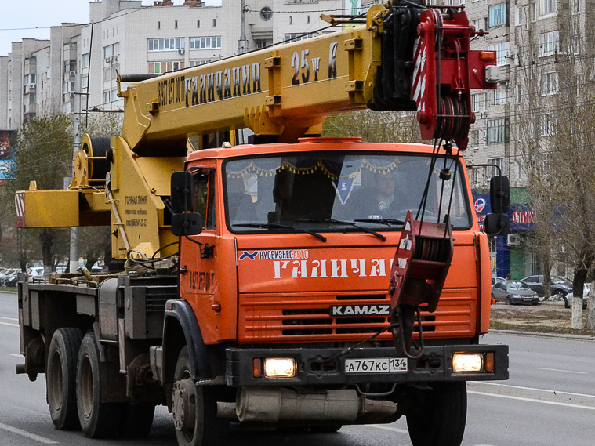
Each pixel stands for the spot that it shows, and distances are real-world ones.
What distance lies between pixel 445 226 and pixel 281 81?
231cm

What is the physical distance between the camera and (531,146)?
43677 mm

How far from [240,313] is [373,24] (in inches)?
89.5

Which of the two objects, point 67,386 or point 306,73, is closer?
point 306,73

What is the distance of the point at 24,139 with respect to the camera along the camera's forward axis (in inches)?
2788

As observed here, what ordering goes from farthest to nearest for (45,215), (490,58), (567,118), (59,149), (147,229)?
(59,149) → (567,118) → (45,215) → (147,229) → (490,58)

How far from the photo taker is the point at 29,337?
14315mm

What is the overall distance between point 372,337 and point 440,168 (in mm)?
1589

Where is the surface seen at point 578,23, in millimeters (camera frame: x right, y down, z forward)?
(9441, -6724, 43196)

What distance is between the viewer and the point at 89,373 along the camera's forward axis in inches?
477

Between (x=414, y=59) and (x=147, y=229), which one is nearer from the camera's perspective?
(x=414, y=59)

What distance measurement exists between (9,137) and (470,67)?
219 feet

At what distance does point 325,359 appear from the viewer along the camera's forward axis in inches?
358

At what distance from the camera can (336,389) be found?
9312 mm

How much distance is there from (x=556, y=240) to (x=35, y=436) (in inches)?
1183

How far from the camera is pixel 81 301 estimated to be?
1239 cm

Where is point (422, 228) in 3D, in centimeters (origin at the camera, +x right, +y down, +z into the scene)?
(84, 4, 864)

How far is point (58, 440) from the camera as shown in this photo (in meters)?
11.8

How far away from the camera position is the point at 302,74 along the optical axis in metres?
10.1

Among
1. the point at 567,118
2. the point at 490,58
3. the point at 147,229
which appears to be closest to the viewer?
the point at 490,58

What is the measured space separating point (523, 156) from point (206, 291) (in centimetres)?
3712

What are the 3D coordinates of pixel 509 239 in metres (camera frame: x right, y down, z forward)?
(10.26, 0.80, 62.43)

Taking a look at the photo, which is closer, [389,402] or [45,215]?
[389,402]
